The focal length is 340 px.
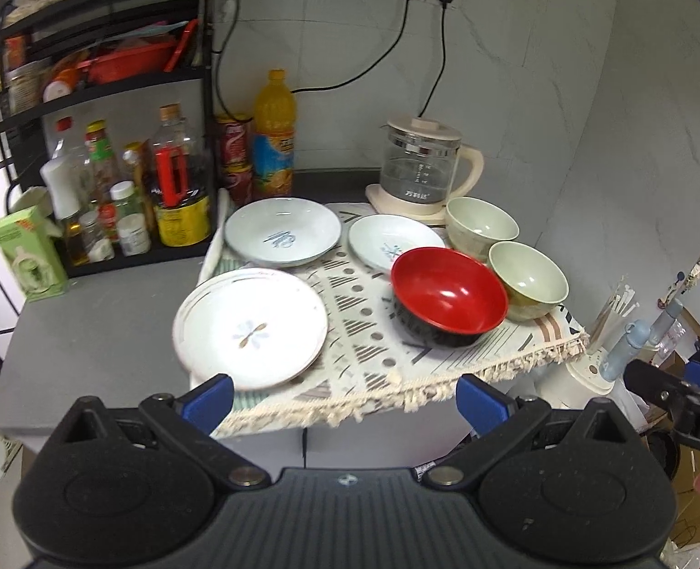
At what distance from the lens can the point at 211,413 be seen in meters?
0.111

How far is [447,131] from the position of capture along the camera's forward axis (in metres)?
0.604

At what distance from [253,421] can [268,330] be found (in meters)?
0.126

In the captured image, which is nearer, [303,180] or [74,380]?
[74,380]

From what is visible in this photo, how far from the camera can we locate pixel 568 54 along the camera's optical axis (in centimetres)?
65.6

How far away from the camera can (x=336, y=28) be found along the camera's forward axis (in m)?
0.524

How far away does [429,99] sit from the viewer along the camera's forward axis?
27.25 inches

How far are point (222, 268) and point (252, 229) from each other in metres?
0.105

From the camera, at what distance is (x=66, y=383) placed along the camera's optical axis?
1.069 ft

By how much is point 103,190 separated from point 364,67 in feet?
1.825

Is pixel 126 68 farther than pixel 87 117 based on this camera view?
No

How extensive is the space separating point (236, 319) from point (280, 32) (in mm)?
529

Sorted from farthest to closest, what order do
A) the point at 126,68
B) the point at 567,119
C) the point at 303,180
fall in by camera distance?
the point at 567,119 → the point at 303,180 → the point at 126,68

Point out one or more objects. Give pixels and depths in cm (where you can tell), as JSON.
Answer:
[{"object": "fringed patterned cloth", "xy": [364, 356], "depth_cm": 43.0}, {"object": "glass kettle", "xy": [423, 165]}, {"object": "leaf motif", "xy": [245, 342], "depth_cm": 41.7}, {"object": "smaller pale plate", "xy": [386, 242], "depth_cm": 62.0}]

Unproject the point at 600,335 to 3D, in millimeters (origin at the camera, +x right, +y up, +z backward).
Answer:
(712, -140, -758)

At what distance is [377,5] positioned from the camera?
0.504 metres

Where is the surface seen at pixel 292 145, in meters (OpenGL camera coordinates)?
(-0.109, 0.267, -0.606)

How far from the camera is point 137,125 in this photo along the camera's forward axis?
0.509 m
